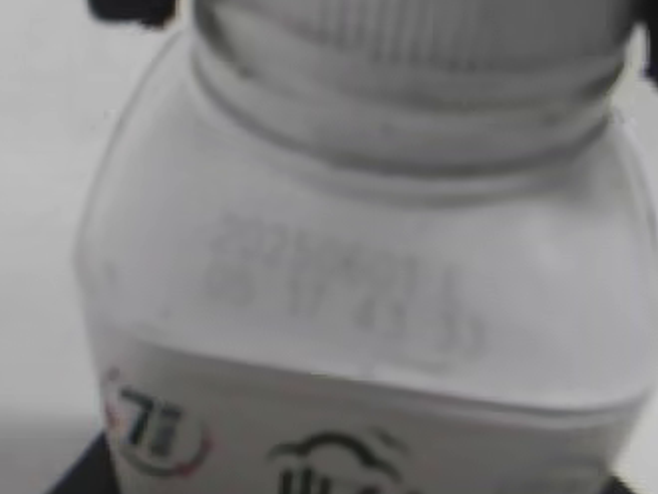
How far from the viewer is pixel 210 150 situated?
0.289 ft

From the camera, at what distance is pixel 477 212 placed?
87 mm

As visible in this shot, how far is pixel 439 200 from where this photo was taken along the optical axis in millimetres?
87

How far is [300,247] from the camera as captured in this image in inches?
3.38

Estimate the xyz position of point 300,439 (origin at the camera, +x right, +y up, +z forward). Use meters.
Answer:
(-0.003, -0.017, 0.087)

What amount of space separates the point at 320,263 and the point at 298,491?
0.070 feet

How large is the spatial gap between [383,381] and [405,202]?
16mm

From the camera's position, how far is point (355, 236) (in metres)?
0.086

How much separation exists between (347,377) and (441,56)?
1.09 inches

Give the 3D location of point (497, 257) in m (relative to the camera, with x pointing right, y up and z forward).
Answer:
(0.015, -0.001, 0.087)

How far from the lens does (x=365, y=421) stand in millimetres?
85

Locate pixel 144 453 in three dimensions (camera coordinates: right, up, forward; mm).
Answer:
(-17, -19, 92)

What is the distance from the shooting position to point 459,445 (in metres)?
0.085

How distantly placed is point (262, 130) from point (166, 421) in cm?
2.7

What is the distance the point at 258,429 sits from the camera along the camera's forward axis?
8.7cm

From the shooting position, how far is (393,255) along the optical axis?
0.281 ft
